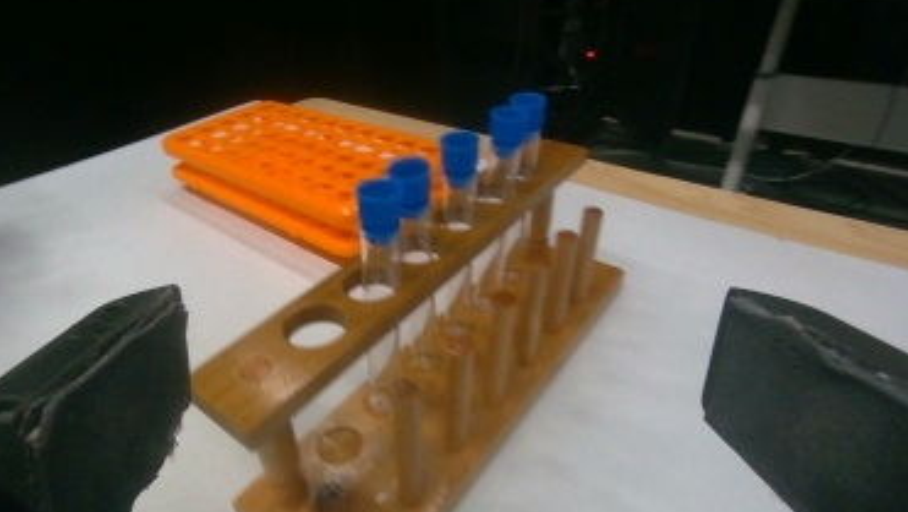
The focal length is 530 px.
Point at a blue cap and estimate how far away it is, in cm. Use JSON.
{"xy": [378, 194], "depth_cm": 18.6}
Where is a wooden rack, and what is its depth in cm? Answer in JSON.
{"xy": [358, 491], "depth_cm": 21.1}
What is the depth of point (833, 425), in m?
0.067
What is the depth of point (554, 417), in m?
0.250
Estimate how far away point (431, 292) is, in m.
0.208
